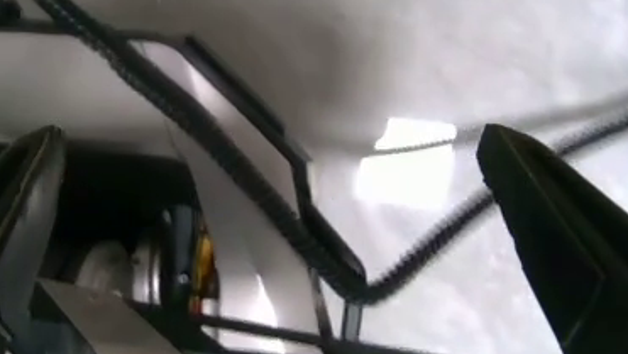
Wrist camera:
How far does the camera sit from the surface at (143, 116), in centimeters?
It's 41.9 centimeters away.

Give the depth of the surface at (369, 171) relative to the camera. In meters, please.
Looks like 0.693 meters.

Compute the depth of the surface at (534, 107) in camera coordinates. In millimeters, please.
The camera is 671 millimeters from the surface at (534, 107).

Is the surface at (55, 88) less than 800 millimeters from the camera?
yes

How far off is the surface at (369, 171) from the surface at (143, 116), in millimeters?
Roughly 341 millimeters in a straight line.

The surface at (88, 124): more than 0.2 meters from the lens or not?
yes

